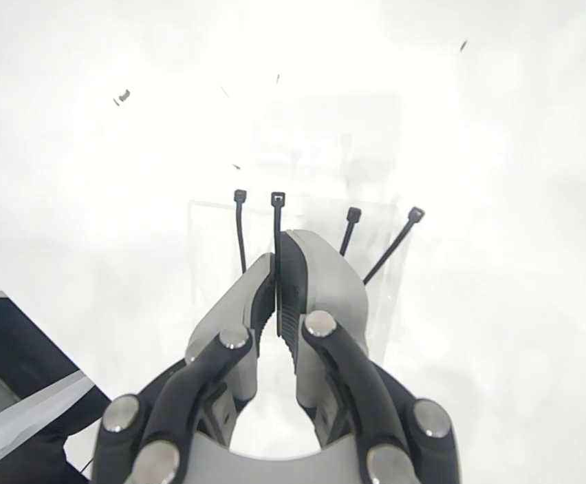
Behind the spot at (338, 328), at a greater camera distance, sits the spot at (532, 463), by 81 millimetres.
The spot at (228, 419) appears at a camera distance of 82 millimetres.
The spot at (280, 180) appears at a camera distance of 159 millimetres.
The camera sees the spot at (368, 368) at a depth of 78 millimetres.
